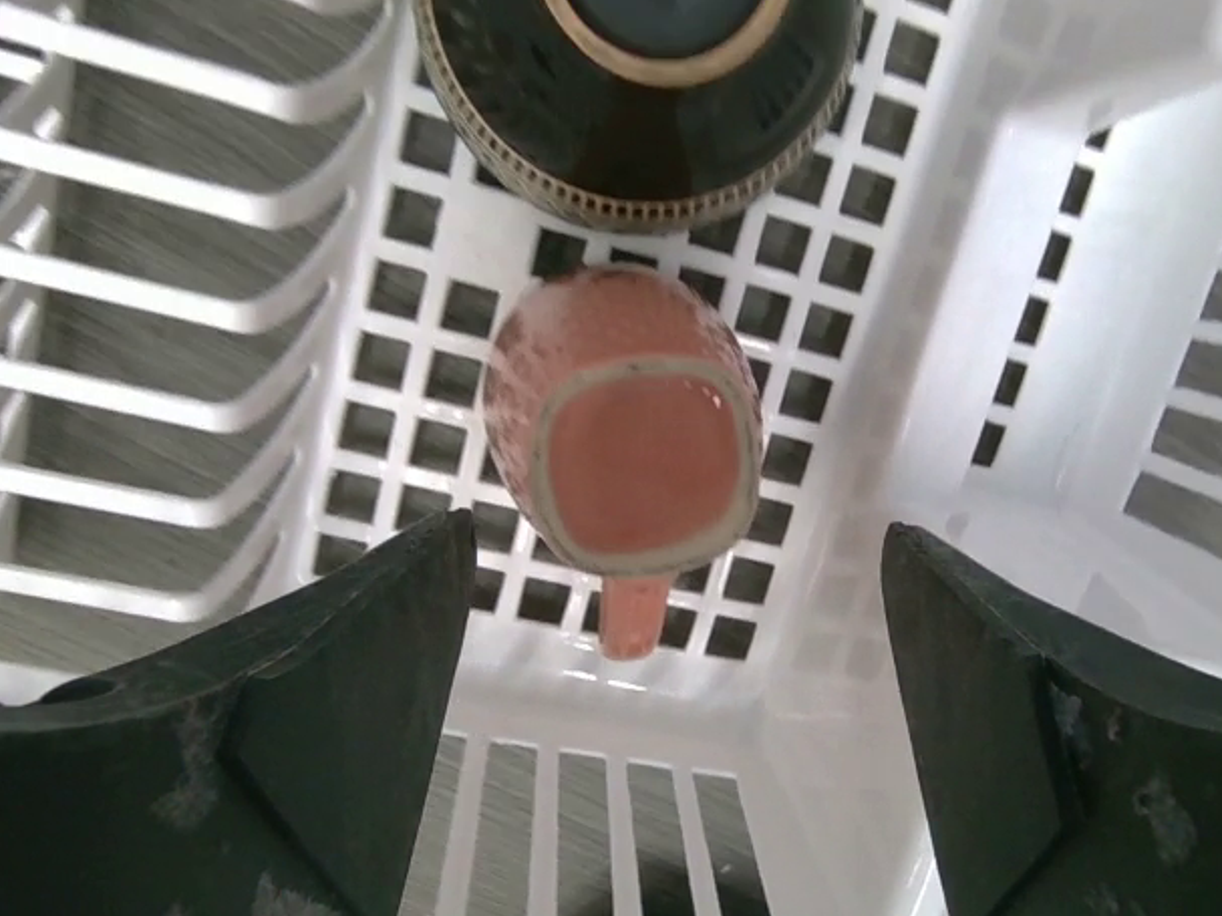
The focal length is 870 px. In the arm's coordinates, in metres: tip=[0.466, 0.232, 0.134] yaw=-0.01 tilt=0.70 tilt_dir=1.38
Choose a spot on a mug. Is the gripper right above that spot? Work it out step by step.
Mug: pixel (623, 403)
Spot straight below the gripper: (658, 503)
Gap right in the picture: about -0.007 m
Gap up in the picture: about 0.020 m
Picture right, in the arm's axes = (cos(yaw), sin(yaw)) = (cos(-0.01), sin(-0.01)) = (1.000, -0.010)
Picture up, in the arm's axes = (-sin(yaw), cos(yaw)) = (0.010, 1.000)
Move = gap right * picture right + gap up * picture up = -0.007 * (1.000, -0.010) + 0.020 * (0.010, 1.000) = (-0.007, 0.020) m
Target = tip + move = (0.466, 0.232) + (-0.007, 0.020) = (0.459, 0.252) m
Distance to move = sqrt((-0.007)^2 + 0.020^2) = 0.021 m
Lined up (within 0.02 m)? 0.021 >= 0.02, so no
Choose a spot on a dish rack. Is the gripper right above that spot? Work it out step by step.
Dish rack: pixel (965, 282)
Spot straight below the gripper: (658, 503)
Gap right in the picture: about 0.089 m
Gap up in the picture: about 0.041 m
Picture right, in the arm's axes = (cos(yaw), sin(yaw)) = (cos(-0.01), sin(-0.01)) = (1.000, -0.010)
Picture up, in the arm's axes = (-sin(yaw), cos(yaw)) = (0.010, 1.000)
Move = gap right * picture right + gap up * picture up = 0.089 * (1.000, -0.010) + 0.041 * (0.010, 1.000) = (0.089, 0.040) m
Target = tip + move = (0.466, 0.232) + (0.089, 0.040) = (0.555, 0.272) m
Distance to move = sqrt(0.089^2 + 0.040^2) = 0.098 m
Lined up (within 0.02 m)? 0.098 >= 0.02, so no
